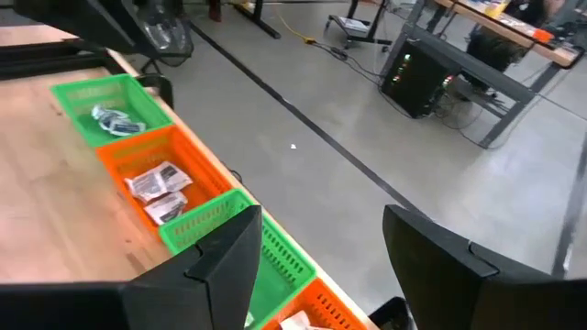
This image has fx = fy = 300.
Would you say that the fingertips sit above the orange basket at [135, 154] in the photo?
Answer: no
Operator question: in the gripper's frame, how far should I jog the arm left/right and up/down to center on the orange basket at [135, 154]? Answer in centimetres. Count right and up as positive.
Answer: (-24.3, -7.7)
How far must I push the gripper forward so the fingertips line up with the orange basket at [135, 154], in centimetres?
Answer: 30.0
